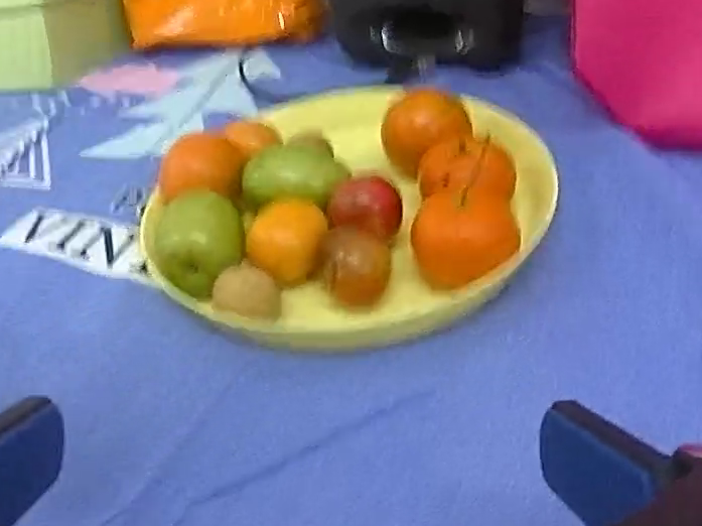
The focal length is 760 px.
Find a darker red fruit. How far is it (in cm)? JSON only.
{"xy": [357, 268], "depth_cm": 29.2}
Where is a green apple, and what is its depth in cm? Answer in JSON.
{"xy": [199, 234], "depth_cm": 31.2}
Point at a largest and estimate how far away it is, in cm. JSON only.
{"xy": [464, 234], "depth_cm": 28.5}
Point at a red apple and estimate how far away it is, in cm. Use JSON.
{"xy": [365, 203], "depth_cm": 32.1}
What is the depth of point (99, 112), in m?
0.504
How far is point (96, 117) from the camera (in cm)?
50.0
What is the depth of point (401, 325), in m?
0.273
